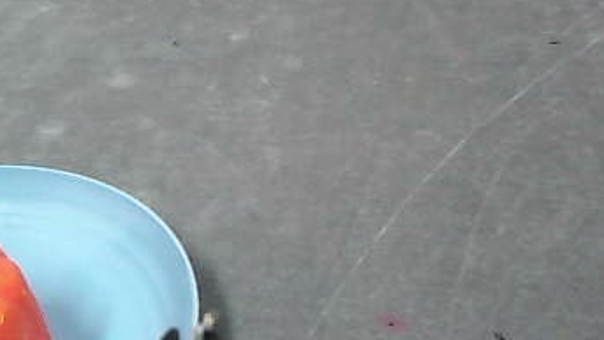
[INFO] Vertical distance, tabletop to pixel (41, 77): 0cm.
